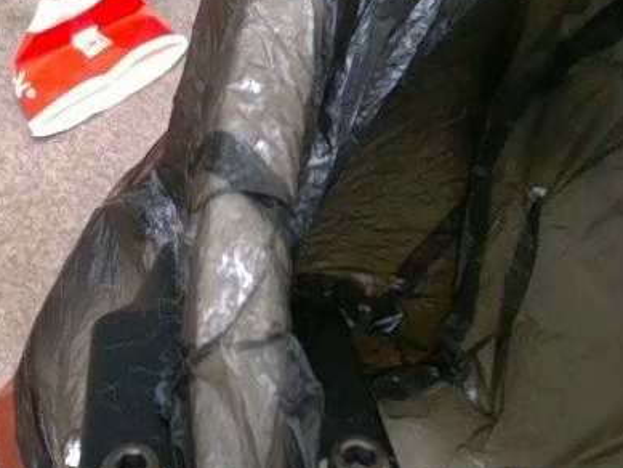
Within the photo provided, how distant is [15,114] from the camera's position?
61.8cm

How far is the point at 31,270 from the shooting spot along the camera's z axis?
1.765ft

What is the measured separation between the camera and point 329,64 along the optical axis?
0.461ft

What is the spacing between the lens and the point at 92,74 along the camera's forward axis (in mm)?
630

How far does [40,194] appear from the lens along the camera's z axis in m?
0.575

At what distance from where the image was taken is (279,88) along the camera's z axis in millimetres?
128
